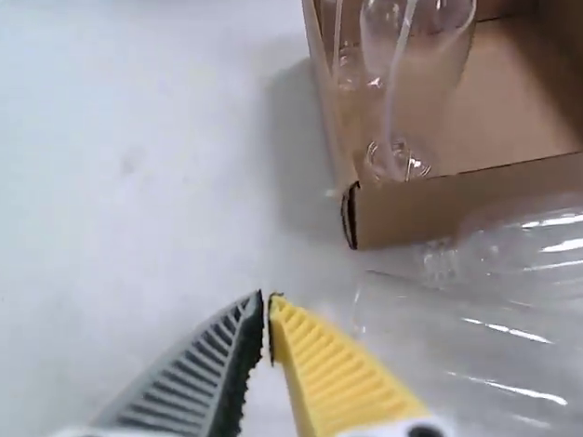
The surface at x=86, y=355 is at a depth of 18.9 cm.
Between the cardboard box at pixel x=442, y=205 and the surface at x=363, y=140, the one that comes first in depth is the cardboard box at pixel x=442, y=205.
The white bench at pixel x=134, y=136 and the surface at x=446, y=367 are 21.5 cm apart.
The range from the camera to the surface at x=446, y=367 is 17.1 cm.
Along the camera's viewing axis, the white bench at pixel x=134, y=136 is 26.1 cm out.
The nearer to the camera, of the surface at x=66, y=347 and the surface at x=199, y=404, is the surface at x=199, y=404.
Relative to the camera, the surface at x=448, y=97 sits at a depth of 25.2 cm.
